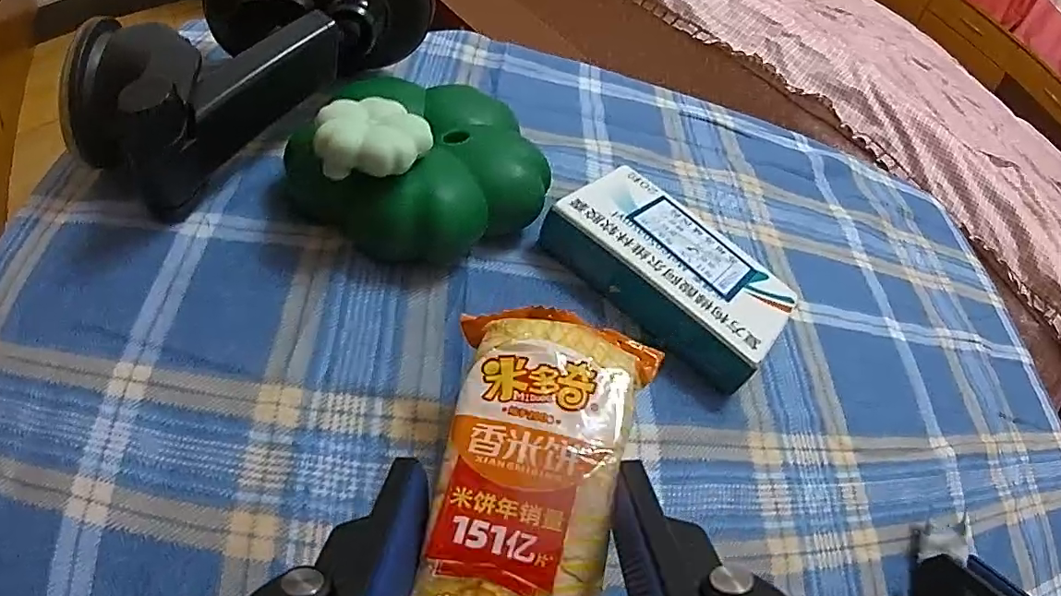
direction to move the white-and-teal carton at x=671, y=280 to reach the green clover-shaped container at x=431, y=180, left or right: left
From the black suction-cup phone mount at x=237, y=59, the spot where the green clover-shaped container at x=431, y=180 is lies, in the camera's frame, 7 centimeters to the right, 5 centimeters down and 1 centimeter forward.
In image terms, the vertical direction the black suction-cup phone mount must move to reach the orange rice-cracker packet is down.
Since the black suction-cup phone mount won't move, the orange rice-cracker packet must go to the left in the image to meet it.
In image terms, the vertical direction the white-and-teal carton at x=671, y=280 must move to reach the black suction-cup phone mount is up.
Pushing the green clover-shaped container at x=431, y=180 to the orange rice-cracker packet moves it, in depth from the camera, closer
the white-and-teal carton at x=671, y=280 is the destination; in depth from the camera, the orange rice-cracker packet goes farther
